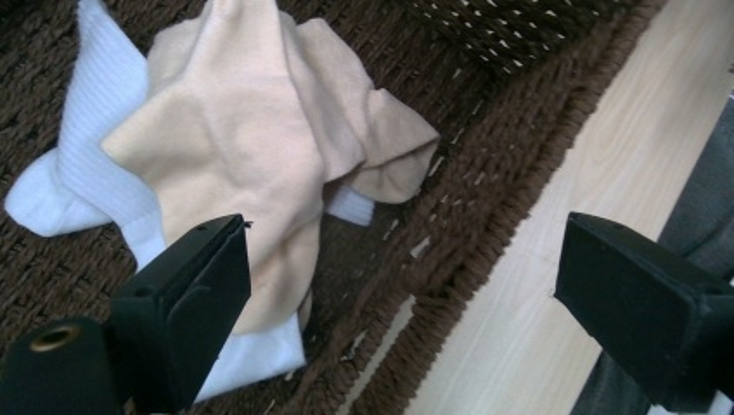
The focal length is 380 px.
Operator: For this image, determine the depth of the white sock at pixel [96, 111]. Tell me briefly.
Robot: The camera sees the white sock at pixel [96, 111] at a depth of 17.1 cm.
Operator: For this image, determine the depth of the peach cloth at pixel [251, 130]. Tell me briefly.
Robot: The camera sees the peach cloth at pixel [251, 130] at a depth of 15.7 cm.
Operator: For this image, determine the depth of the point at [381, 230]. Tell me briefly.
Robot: The camera sees the point at [381, 230] at a depth of 22.8 cm.
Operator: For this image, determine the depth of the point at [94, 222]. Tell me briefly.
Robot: The camera sees the point at [94, 222] at a depth of 19.1 cm.
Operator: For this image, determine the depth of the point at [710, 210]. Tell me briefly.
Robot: The camera sees the point at [710, 210] at a depth of 34.7 cm.
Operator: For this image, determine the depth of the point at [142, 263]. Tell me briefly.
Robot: The camera sees the point at [142, 263] at a depth of 19.3 cm.
